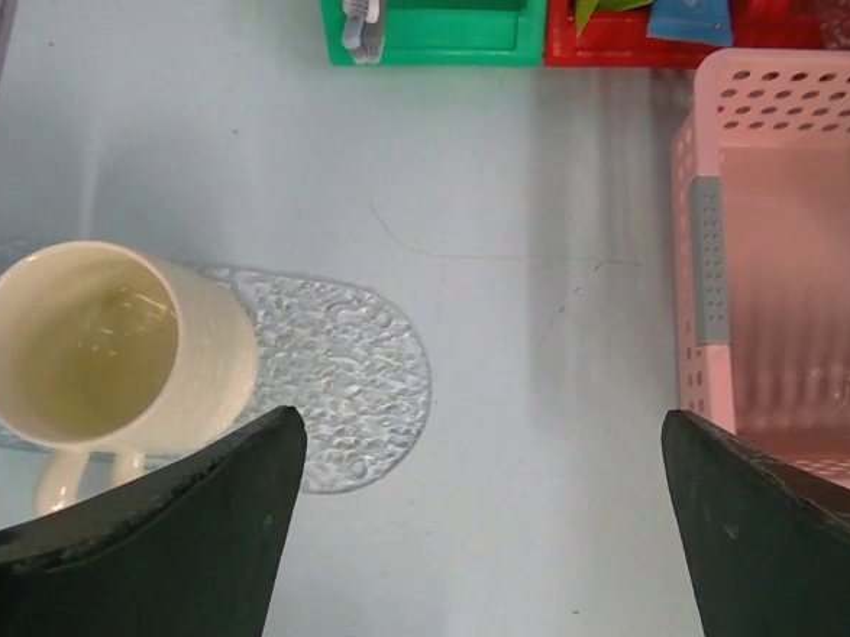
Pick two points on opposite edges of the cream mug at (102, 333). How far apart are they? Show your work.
Real size ≈ 10.1 cm
Endpoints: (60, 243), (158, 452)
Size in the image = √((158 − 60)² + (452 − 243)²) = 231 px
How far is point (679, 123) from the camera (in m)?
0.382
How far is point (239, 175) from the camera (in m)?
0.366
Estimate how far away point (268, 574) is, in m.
0.125
